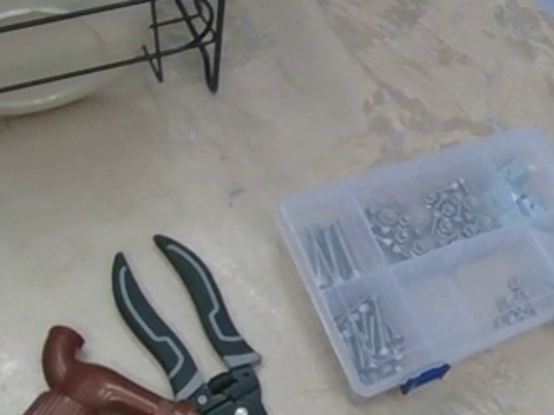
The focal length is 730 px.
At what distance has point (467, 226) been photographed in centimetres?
46.9

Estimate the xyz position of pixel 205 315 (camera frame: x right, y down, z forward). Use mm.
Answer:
(-42, 66, 452)

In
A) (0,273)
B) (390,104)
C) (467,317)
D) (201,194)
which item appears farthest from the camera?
(390,104)

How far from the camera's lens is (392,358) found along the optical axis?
16.33 inches

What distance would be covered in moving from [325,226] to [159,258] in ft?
0.35

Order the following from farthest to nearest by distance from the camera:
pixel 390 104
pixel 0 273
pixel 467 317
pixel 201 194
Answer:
pixel 390 104
pixel 201 194
pixel 0 273
pixel 467 317

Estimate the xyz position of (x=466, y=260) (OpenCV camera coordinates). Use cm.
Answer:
(12.2, 3.4, 45.7)

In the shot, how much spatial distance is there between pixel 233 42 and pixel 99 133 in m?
0.12

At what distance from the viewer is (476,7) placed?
622 mm

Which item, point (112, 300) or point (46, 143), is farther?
point (46, 143)

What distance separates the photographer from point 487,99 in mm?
569

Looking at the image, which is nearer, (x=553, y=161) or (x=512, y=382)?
(x=512, y=382)

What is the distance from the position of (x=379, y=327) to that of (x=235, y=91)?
219mm

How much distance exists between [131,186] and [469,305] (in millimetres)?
235

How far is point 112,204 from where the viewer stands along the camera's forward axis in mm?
499

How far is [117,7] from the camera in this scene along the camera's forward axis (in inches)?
17.40

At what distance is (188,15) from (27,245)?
20.0 cm

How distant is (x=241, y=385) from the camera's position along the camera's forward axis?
433mm

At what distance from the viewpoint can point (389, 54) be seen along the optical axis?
584 millimetres

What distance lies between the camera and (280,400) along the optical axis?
1.435ft

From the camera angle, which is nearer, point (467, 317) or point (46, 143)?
point (467, 317)

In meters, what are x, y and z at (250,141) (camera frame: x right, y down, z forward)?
(-0.016, -0.046, 0.532)
